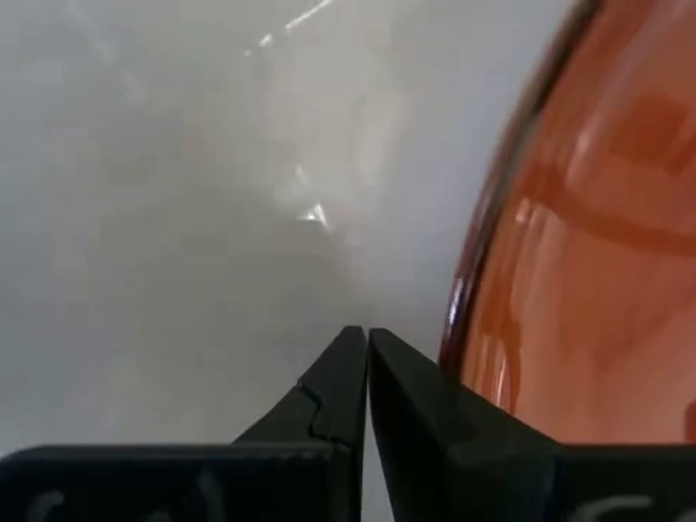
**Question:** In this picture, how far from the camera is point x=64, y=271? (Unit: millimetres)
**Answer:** about 95 millimetres

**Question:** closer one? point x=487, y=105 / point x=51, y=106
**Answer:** point x=51, y=106

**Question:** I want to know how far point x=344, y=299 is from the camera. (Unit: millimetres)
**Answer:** about 116 millimetres

